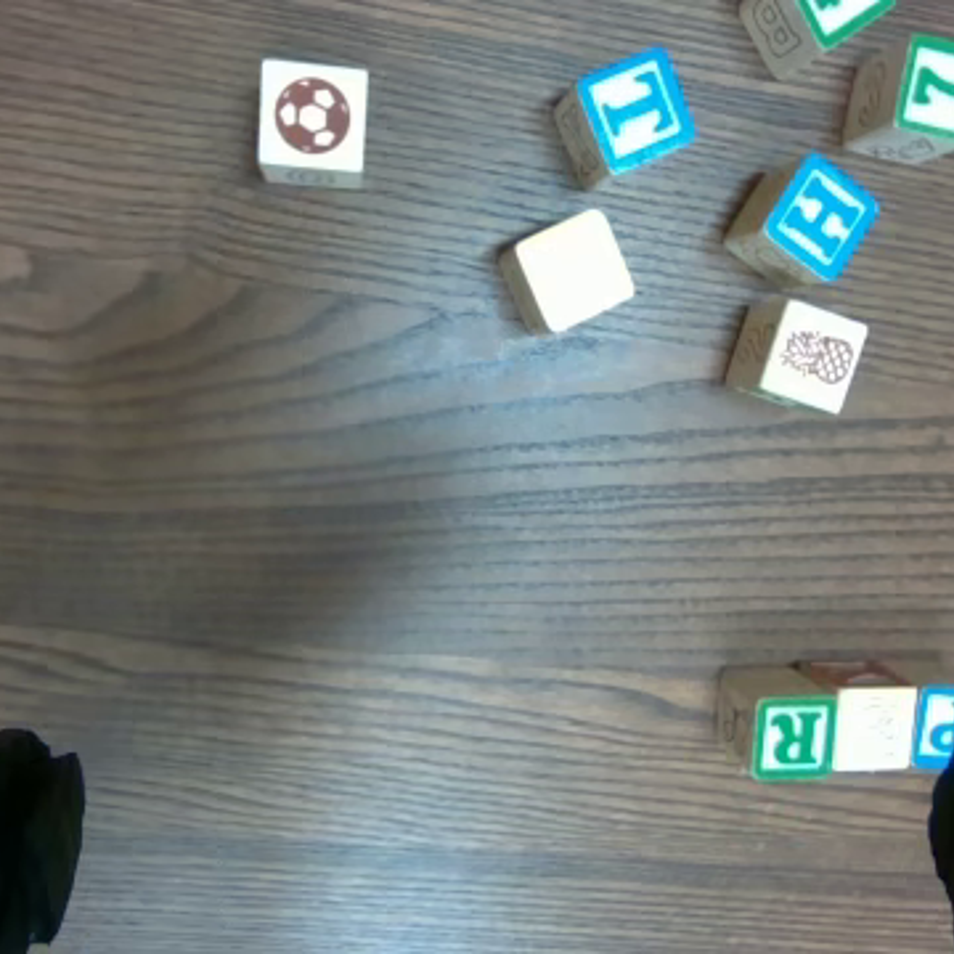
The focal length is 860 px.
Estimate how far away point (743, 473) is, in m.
0.315
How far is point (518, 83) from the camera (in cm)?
28.6
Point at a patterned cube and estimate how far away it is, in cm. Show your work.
Location: (621, 115)
Edges: (604, 69), (641, 162)
Size in the image = sqrt((641 - 604)^2 + (162 - 69)^2) = 100 px
Real size: about 3.0 cm
Distance = focal length * real size / size in the image = 860 * 3.0 / 100 = 25.8 cm
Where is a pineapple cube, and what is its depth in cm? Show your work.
Location: (798, 345)
Edges: (739, 336), (852, 374)
Size in the image = sqrt((852 - 739)^2 + (374 - 336)^2) = 119 px
Real size: about 3.9 cm
Distance = focal length * real size / size in the image = 860 * 3.9 / 119 = 28.2 cm
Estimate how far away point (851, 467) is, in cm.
32.0
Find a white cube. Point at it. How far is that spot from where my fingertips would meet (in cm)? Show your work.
Where the fingertips would meet: at (466, 784), depth: about 9.5 cm
White cube: at (308, 94), depth: about 24.8 cm
Forward = object depth - fingertip depth = 24.8 - 9.5 = 15.3 cm
Right of the fingertips: about -4.7 cm
Down from the fingertips: about -14.5 cm
Total distance = sqrt(forward^2 + right^2 + down^2) = sqrt(15.3^2 + (-4.7)^2 + (-14.5)^2) = 21.6 cm
